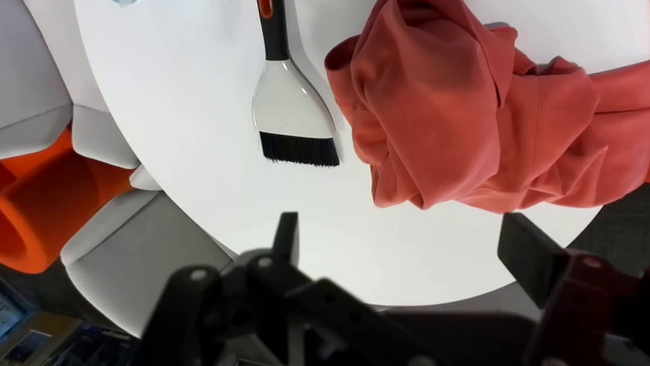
the hand broom @ (x=284, y=91) to the crumpled coral cloth @ (x=431, y=111) straight line	27.0 cm
depth reading for the crumpled coral cloth @ (x=431, y=111)	38.4 cm
distance from camera to the hand broom @ (x=284, y=91)	57.8 cm
point (x=413, y=261) z distance from camera	73.4 cm
point (x=123, y=237) to point (x=456, y=165) depth separation	91.2 cm
front-most of point (x=545, y=223), point (x=142, y=269)	point (x=545, y=223)
point (x=124, y=260) distance to camera	127.7 cm
